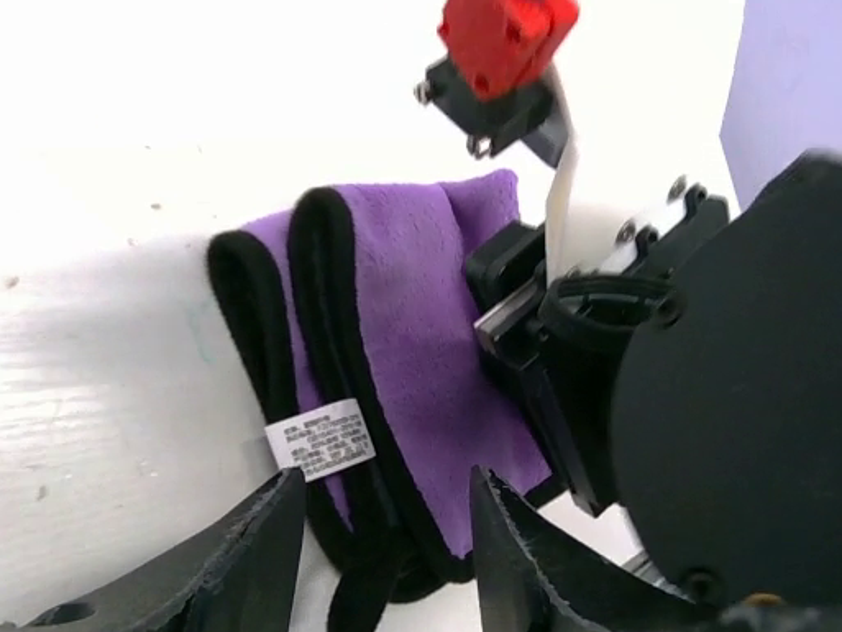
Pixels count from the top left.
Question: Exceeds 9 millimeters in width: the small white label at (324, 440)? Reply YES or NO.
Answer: YES

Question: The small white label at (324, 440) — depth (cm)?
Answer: 21 centimeters

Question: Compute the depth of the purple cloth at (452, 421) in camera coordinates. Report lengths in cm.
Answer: 25 centimeters

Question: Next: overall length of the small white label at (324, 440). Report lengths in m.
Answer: 0.03 meters

